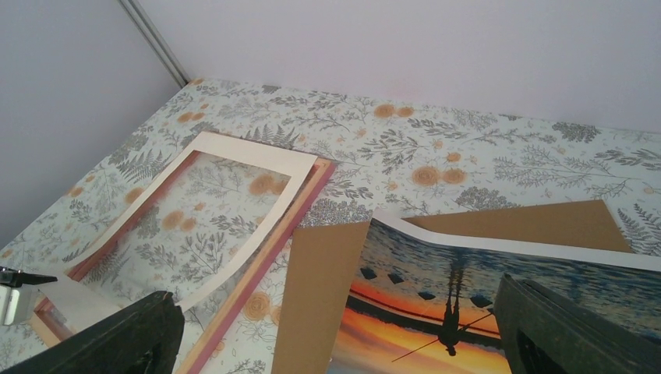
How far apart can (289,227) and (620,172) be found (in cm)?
44.8

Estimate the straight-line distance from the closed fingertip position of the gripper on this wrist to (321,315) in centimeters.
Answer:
33.8

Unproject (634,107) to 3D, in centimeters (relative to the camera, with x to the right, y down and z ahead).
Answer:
(39.9, -10.9, 43.6)

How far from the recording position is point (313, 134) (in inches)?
25.25

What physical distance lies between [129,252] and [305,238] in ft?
1.07

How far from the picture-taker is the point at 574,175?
1.446 ft

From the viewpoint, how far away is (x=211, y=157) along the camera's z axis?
2.241 feet

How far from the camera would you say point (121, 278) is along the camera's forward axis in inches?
21.36

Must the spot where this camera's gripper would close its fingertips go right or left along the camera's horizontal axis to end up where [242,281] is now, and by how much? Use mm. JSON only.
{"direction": "left", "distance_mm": 123}

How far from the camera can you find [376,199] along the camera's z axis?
1.652ft

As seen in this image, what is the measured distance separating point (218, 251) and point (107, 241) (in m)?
0.24

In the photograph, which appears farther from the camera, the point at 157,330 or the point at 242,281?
the point at 242,281

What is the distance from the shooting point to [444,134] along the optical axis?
550mm

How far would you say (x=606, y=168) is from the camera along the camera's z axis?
435mm

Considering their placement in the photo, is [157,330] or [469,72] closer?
[157,330]

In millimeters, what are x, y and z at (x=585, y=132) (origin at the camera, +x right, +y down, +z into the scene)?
(368, -84, 480)

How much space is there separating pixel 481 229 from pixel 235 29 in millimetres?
627

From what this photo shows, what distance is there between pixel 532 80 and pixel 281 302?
18.51 inches

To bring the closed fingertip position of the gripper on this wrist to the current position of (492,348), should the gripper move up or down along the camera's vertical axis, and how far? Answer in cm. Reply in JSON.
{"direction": "down", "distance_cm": 12.9}

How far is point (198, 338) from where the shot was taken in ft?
1.42

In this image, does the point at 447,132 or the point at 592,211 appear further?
the point at 447,132

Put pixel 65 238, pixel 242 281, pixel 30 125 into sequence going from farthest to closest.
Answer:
pixel 30 125 → pixel 65 238 → pixel 242 281

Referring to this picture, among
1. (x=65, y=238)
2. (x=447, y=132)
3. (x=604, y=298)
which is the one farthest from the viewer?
(x=65, y=238)

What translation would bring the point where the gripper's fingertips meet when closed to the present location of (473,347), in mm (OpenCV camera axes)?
(145, 130, 249)

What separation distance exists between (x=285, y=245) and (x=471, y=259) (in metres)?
0.26

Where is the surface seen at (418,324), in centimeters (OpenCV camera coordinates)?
(9.8, 15.1, 37.4)

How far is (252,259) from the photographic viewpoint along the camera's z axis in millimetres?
497
